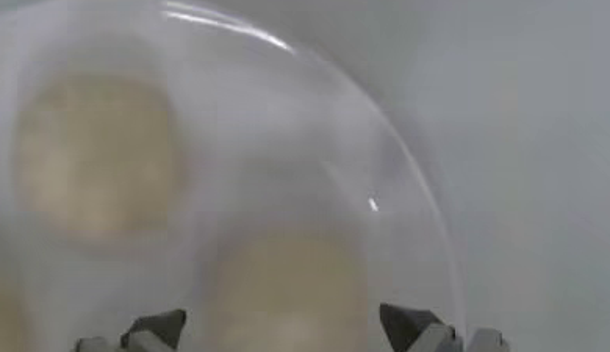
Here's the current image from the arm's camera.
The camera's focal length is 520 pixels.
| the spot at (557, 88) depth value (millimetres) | 339 |
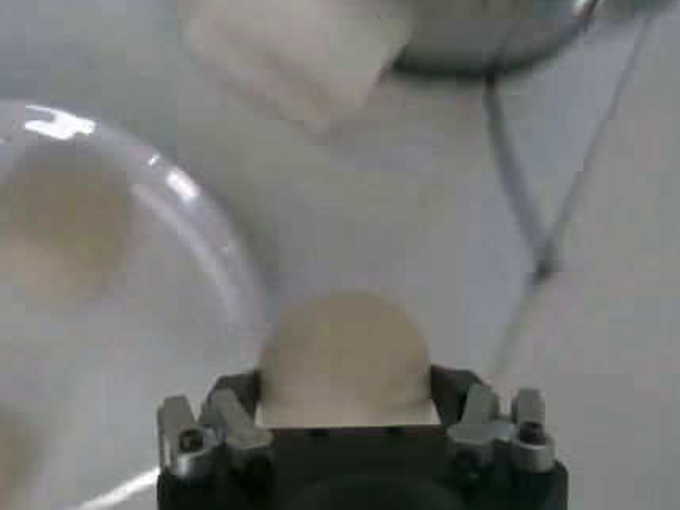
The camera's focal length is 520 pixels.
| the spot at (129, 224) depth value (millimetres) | 344 |
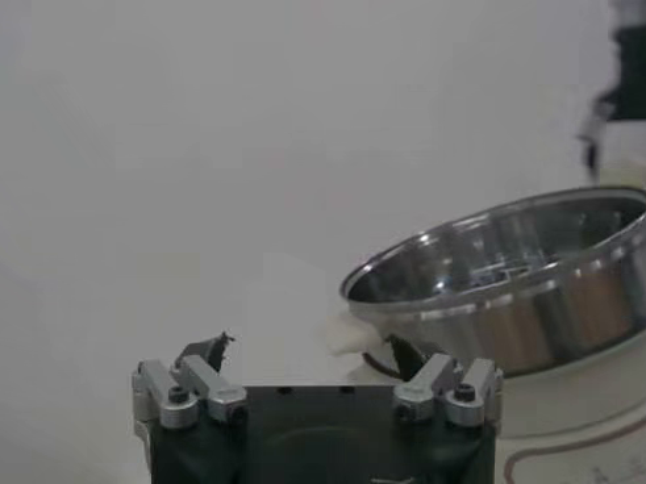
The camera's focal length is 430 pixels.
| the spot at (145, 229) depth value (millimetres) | 655 |
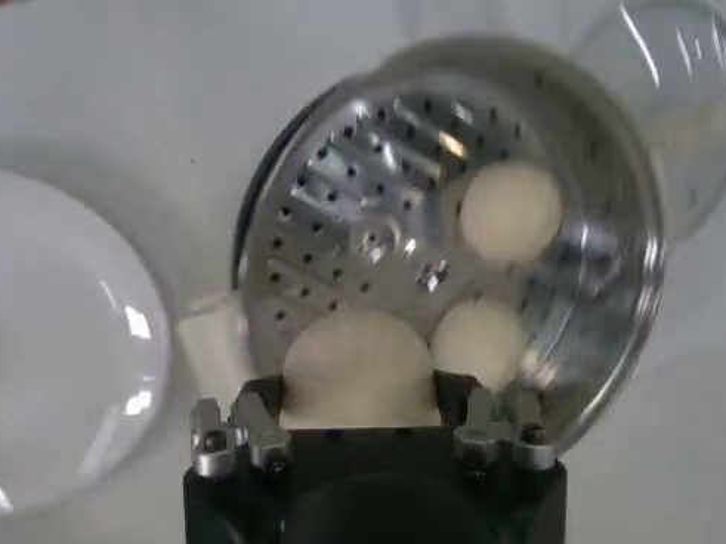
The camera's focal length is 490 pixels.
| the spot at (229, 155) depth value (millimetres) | 459 |
